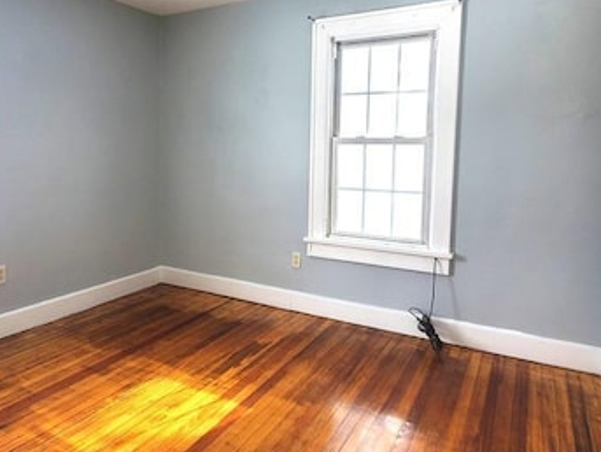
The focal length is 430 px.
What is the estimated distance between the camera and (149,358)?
8.84 ft

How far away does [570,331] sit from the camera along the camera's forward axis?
2640mm

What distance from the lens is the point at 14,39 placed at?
2685 millimetres

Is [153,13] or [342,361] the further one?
[153,13]

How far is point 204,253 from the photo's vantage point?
385 cm

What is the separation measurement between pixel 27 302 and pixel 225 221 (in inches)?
60.6

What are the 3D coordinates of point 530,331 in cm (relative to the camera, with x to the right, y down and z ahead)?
(137, 61, 274)

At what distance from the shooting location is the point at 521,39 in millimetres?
2498

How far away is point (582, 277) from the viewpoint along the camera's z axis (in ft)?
8.39

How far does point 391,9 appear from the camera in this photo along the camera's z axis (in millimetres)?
2794

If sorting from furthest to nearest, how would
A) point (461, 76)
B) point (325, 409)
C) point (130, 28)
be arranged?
1. point (130, 28)
2. point (461, 76)
3. point (325, 409)

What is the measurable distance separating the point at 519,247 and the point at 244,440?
190 cm

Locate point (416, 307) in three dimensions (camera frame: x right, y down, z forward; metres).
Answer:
(0.77, 0.53, 3.03)

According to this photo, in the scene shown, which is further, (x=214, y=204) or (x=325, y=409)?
(x=214, y=204)

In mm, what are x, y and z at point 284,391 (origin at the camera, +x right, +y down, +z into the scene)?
(-91, 850, 2380)

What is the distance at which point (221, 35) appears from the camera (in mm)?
3425

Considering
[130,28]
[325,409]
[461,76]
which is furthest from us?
[130,28]

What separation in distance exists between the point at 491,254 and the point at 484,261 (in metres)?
0.06

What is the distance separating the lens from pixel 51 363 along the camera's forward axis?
258 centimetres

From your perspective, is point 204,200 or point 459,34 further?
point 204,200

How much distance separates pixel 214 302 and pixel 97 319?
895 mm

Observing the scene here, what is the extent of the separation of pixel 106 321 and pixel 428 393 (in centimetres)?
225

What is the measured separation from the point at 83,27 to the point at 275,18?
1457 mm
